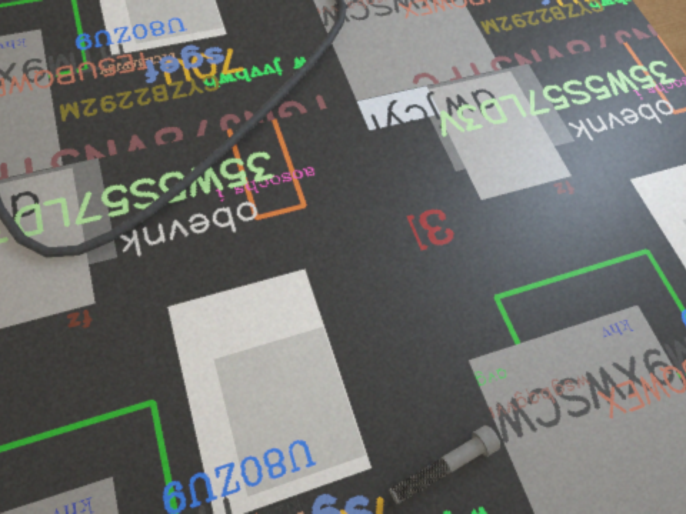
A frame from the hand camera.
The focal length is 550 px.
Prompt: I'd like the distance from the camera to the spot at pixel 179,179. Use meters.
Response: 0.239 metres

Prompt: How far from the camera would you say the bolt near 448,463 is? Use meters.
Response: 0.192 metres

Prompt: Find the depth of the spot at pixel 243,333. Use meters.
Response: 0.213 metres

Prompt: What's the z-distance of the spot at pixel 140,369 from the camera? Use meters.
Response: 0.204 metres

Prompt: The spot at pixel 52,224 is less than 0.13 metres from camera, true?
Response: No

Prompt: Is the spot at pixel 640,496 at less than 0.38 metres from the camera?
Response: Yes

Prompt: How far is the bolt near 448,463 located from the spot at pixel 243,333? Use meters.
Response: 0.089 metres

